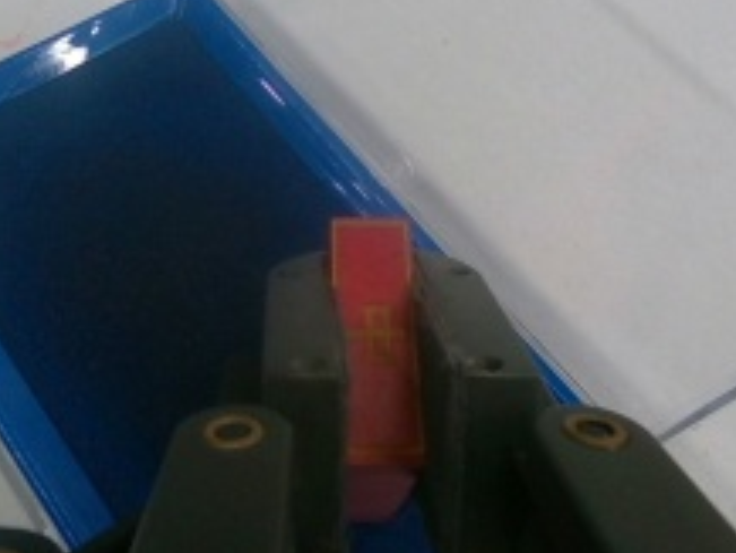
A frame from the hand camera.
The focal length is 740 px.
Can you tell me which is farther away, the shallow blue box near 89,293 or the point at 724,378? the point at 724,378
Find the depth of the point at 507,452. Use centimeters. approximately 7.7 centimetres
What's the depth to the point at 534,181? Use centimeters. approximately 17.4 centimetres
